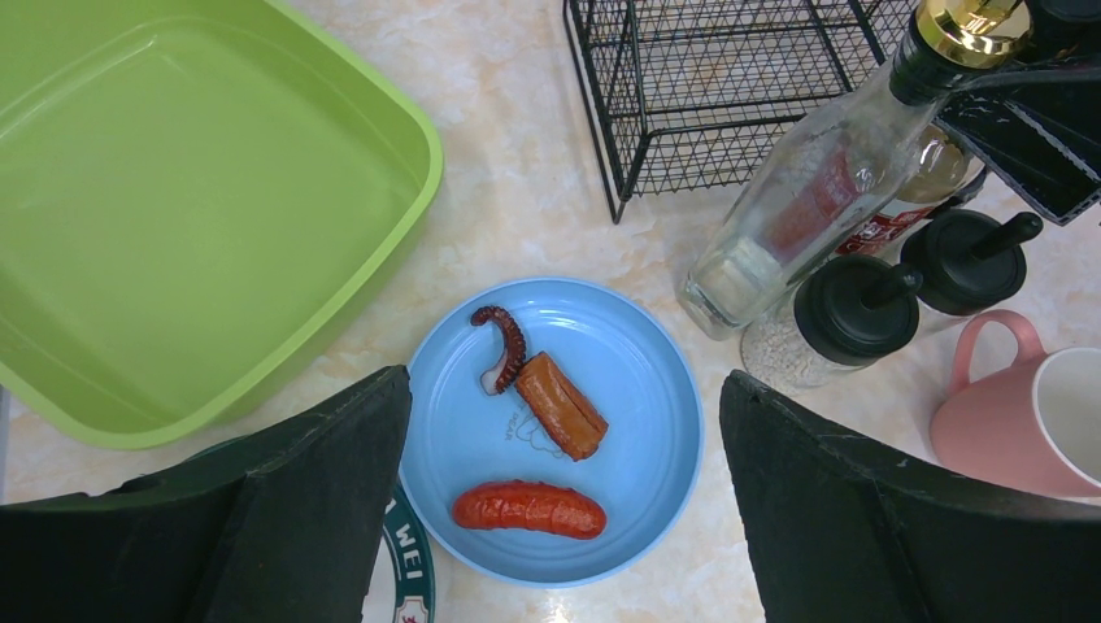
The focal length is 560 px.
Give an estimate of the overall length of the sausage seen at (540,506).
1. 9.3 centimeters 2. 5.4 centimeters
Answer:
1. 9.3 centimeters
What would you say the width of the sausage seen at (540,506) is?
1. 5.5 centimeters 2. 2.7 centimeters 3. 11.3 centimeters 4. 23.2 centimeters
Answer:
2. 2.7 centimeters
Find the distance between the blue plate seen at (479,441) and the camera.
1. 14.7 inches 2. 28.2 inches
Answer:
1. 14.7 inches
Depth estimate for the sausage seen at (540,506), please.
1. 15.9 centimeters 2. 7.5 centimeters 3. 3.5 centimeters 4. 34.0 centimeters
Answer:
4. 34.0 centimeters
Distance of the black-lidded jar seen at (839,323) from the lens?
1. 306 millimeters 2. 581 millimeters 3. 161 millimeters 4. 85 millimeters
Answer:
1. 306 millimeters
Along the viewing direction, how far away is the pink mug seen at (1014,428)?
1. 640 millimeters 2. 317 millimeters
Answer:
2. 317 millimeters
